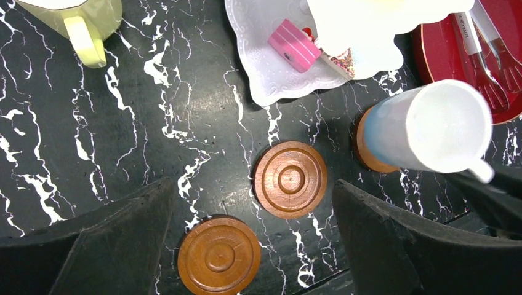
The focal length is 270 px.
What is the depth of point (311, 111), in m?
0.389
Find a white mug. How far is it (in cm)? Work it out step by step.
Position in the image: (428, 128)
Edge pixels: (425, 170), (442, 80)
Size in pixels = √((442 − 425)² + (170 − 80)²) = 92 px
True size ≈ 8.6 cm
Depth = focal length × true size / size in pixels = 270 × 8.6 / 92 = 25.2 cm
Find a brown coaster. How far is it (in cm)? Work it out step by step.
Position in the image: (290, 178)
Edge pixels: (290, 141), (290, 218)
Size in pixels = 218 − 141 = 77 px
True size ≈ 10.8 cm
Depth = focal length × true size / size in pixels = 270 × 10.8 / 77 = 37.9 cm
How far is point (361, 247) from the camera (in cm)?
10.8
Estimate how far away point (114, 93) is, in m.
0.318
